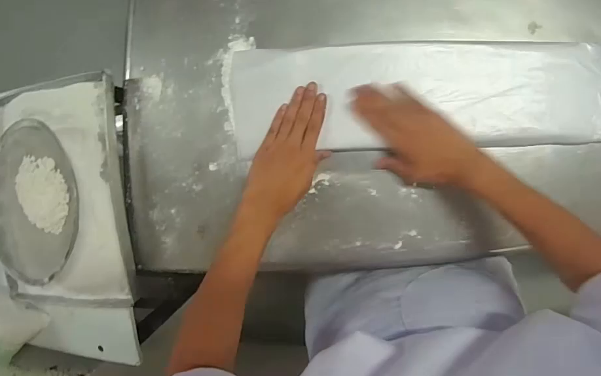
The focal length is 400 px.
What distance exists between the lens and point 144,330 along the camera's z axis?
0.699m

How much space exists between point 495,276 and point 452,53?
31.9 cm

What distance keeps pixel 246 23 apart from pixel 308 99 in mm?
149

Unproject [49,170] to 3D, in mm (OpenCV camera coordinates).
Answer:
(-399, -17, 545)

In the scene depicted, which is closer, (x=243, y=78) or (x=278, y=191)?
(x=278, y=191)

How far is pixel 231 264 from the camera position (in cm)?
43.4

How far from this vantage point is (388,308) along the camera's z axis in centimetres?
48.6

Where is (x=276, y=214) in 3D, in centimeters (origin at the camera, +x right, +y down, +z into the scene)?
(-2.9, 3.1, 47.8)

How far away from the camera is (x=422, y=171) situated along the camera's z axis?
483 mm

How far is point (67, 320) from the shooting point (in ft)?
1.846

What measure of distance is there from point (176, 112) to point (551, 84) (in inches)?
21.11

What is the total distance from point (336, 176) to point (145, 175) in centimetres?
27.6

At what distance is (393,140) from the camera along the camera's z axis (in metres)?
0.488

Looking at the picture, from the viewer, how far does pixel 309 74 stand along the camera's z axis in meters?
0.516

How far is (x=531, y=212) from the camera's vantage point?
394mm

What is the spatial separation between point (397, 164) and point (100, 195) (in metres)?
0.433

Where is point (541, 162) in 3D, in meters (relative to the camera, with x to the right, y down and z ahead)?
(0.343, -0.030, 0.499)

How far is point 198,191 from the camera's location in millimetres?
549

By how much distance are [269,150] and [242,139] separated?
0.057m
